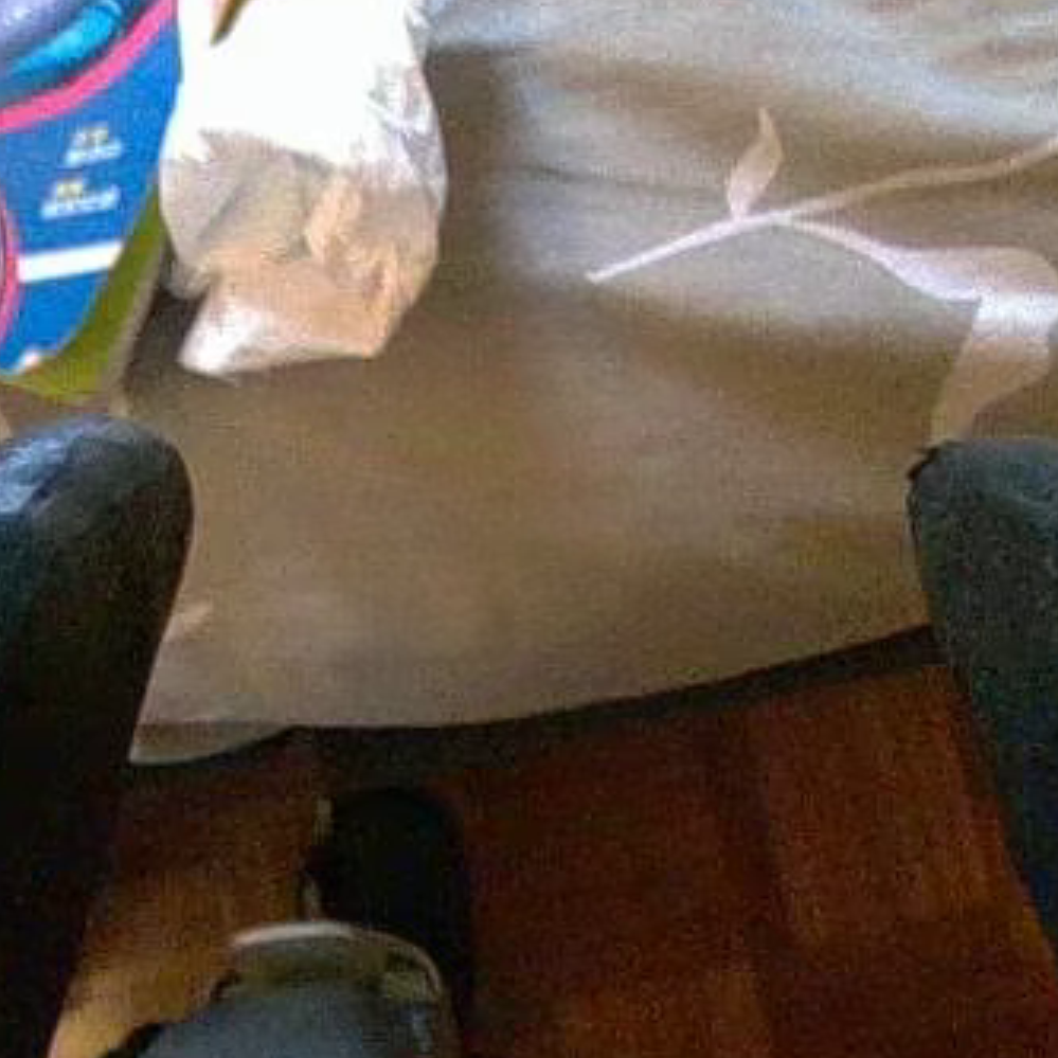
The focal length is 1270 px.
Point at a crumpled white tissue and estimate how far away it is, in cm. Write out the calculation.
Pixel: (306, 147)
Edge pixels: (166, 147), (443, 147)
Apparent size = 443 - 166 = 277 px
True size ≈ 4.1 cm
Depth = focal length · true size / apparent size = 1270 · 4.1 / 277 = 18.8 cm
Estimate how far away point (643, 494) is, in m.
0.230
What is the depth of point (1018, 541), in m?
0.085
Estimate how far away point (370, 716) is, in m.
0.257
